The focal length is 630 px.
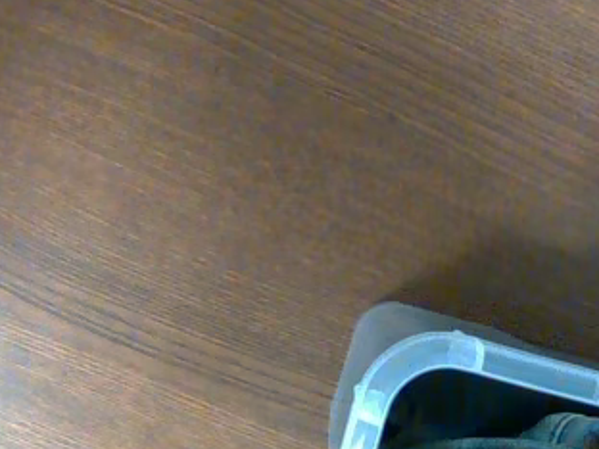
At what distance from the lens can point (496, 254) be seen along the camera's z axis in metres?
0.335

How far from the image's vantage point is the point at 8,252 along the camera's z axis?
32.7 cm

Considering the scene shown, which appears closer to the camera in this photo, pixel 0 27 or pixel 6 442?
pixel 0 27

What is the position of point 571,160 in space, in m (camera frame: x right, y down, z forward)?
(0.141, -0.033, 0.330)

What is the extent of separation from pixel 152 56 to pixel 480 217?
0.189 meters

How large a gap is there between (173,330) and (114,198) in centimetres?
7.8

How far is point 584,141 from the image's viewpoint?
12.97 inches

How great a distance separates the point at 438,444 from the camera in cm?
23.3

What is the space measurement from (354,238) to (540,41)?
0.138 metres

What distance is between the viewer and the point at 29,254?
32.7 centimetres

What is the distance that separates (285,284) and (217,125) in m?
0.091

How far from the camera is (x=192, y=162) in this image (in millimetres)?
325

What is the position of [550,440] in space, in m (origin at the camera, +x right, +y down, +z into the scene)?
(0.093, 0.080, 0.230)

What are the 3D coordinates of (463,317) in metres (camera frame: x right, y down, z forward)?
(0.088, 0.050, 0.338)

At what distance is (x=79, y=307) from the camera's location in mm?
331

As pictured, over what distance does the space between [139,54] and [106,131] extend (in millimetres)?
43

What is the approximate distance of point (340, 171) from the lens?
32.8cm

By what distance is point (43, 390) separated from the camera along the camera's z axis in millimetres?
336

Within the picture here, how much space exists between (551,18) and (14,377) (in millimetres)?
341
